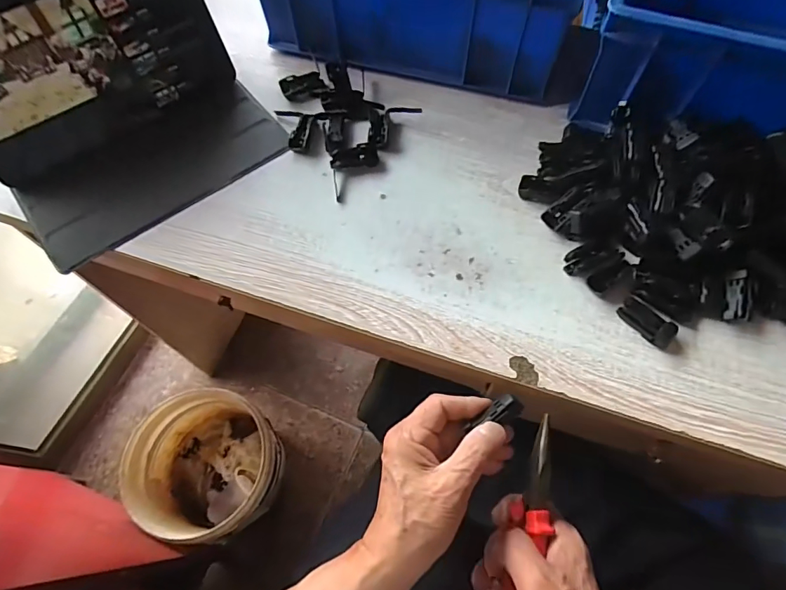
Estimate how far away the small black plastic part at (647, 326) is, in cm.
37.6
